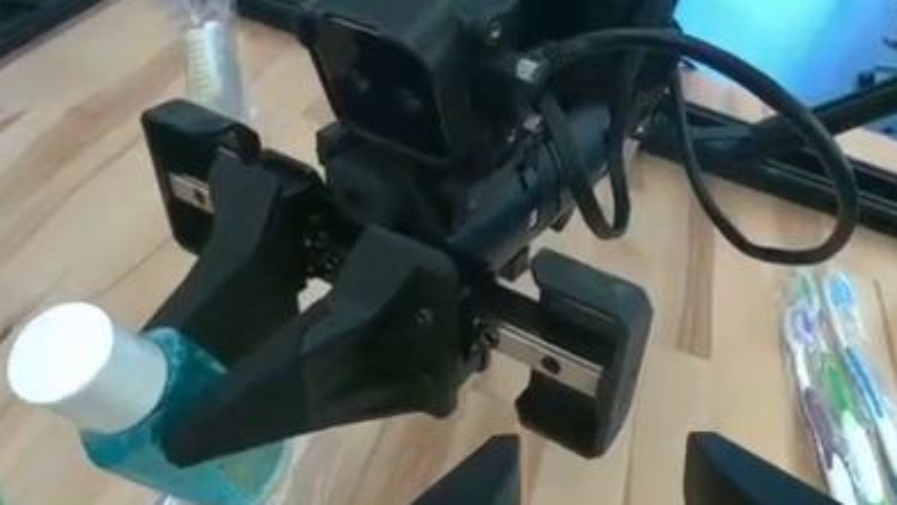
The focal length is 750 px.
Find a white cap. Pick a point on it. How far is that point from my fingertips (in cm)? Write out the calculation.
Where the fingertips would meet: pixel (612, 454), depth ≈ 11.0 cm
White cap: pixel (88, 370), depth ≈ 16.0 cm
Ahead = object depth - fingertip depth = 16.0 - 11.0 = 5.0 cm
Right of the fingertips ≈ -10.9 cm
Down from the fingertips ≈ -0.9 cm
Total distance = √(ahead² + right² + down²) = √(5.0² + (-10.9)² + (-0.9)²) = 12.0 cm
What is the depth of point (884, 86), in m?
0.541
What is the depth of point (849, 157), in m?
0.653
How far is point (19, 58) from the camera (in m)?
0.479
